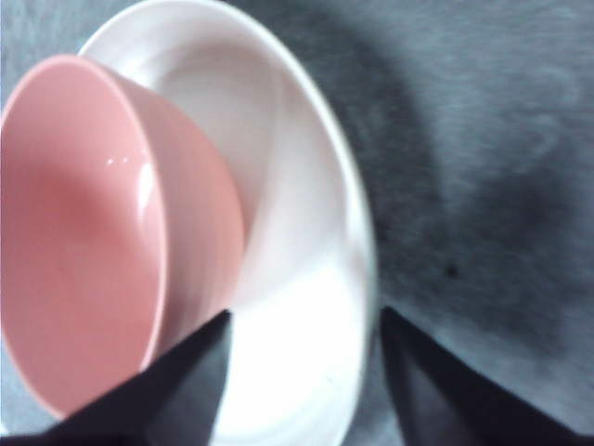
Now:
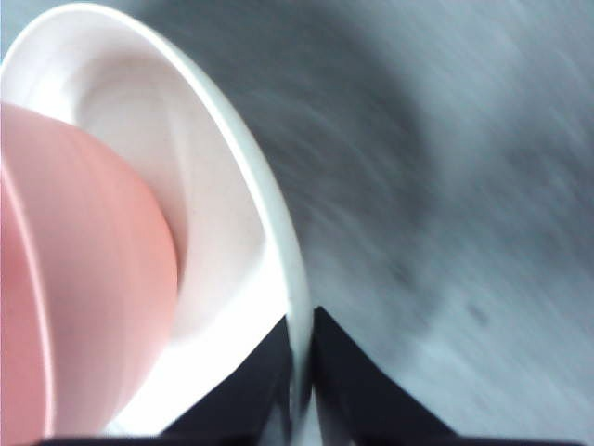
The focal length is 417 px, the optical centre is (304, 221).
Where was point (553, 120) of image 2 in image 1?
[543, 68]
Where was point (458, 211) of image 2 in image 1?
[441, 167]
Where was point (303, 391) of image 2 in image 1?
on the gripper
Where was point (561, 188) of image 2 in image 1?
[549, 140]
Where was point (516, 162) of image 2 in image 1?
[503, 113]
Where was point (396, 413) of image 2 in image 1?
on the gripper
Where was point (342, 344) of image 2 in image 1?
on the gripper
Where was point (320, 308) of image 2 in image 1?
on the gripper
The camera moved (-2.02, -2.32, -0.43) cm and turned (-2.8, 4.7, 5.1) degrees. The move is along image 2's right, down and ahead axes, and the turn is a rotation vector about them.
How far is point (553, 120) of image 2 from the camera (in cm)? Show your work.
Same point in image 1: (543, 68)
Lens distortion: small
Corrected for the turn = (543, 68) rotated by (2.8, -4.7, -5.1) degrees = (489, 32)
Shift in y = 32 - 120 = -88 px
Pixels from centre = 32 - 221 = -189 px
Depth = (focal length * move down - pixels from centre * move ahead) / shift = (417 * (-2.32) - (-189) * (-0.43)) / (-88) = (-967.44 - 81.27) / (-88) = -1048.71 / (-88) = 11.9 cm
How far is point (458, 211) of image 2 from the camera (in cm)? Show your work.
Same point in image 1: (441, 167)
Lens distortion: small
Corrected for the turn = (441, 167) rotated by (2.8, -4.7, -5.1) degrees = (399, 137)
Shift in y = 137 - 211 = -74 px
Pixels from centre = 137 - 221 = -84 px
Depth = (focal length * move down - pixels from centre * move ahead) / shift = (417 * (-2.32) - (-84) * (-0.43)) / (-74) = (-967.44 - 36.12) / (-74) = -1003.56 / (-74) = 13.6 cm
